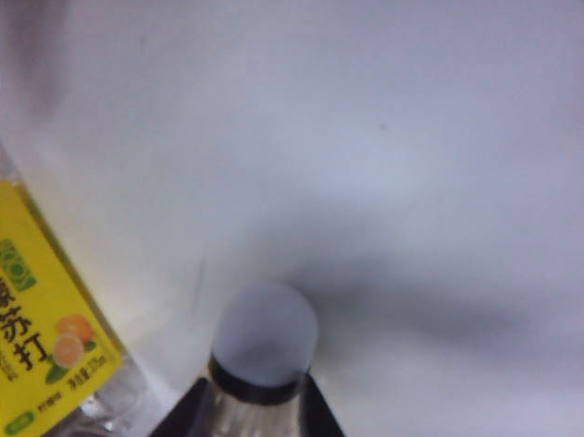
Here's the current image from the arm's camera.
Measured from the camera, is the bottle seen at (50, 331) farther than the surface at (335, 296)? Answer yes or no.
Yes.
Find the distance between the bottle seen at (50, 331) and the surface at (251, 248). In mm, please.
I get 86 millimeters.
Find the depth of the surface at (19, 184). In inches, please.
The surface at (19, 184) sits about 6.4 inches away.
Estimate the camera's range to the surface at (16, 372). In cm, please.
It's about 13.9 centimeters away.
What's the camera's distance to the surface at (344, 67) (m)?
Looks like 0.085 meters.
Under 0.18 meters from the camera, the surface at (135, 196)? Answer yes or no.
Yes.
